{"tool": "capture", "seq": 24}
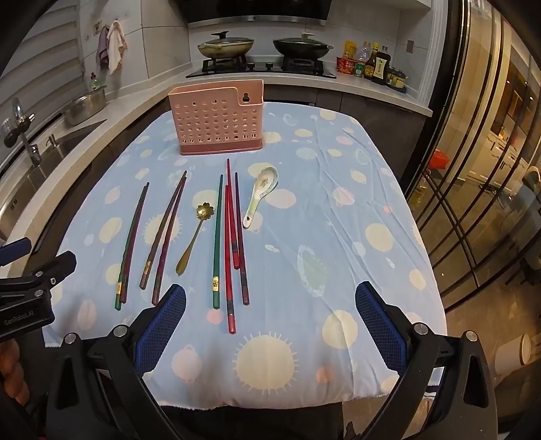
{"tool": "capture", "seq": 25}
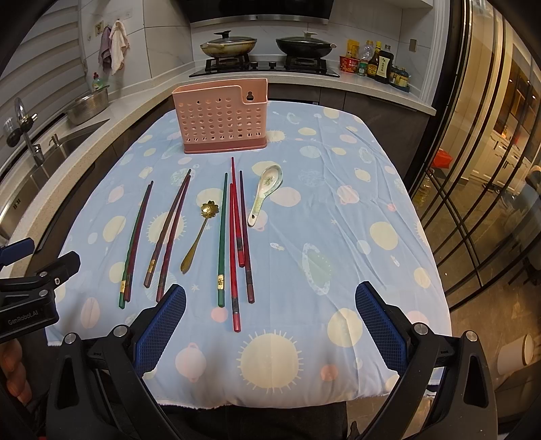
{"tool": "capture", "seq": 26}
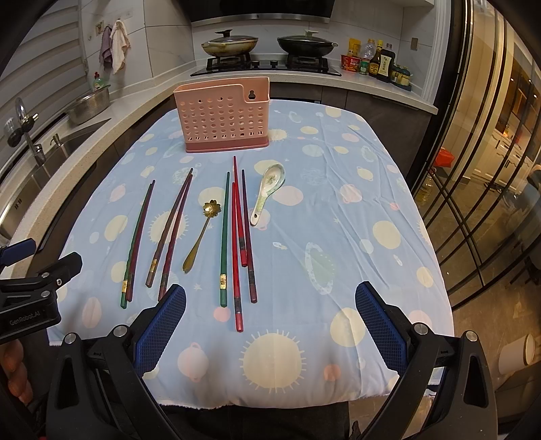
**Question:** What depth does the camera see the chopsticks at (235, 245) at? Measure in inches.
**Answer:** about 10.7 inches

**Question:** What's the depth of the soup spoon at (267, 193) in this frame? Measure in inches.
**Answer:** about 13.2 inches

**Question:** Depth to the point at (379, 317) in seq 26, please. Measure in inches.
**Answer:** about 3.2 inches

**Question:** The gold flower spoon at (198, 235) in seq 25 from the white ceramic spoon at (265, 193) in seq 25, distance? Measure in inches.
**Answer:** about 5.0 inches

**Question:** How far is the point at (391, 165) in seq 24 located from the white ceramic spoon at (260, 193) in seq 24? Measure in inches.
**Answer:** about 42.7 inches

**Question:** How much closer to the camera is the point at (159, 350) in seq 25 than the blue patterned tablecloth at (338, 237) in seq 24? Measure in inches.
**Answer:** 8.6 inches

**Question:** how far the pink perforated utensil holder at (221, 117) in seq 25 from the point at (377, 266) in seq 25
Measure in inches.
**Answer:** about 14.7 inches

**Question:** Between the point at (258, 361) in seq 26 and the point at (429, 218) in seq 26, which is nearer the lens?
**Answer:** the point at (258, 361) in seq 26

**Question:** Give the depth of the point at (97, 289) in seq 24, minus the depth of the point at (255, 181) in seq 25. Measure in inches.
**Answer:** -5.6 inches

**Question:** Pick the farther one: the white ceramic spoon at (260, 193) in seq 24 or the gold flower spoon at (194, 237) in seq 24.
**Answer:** the white ceramic spoon

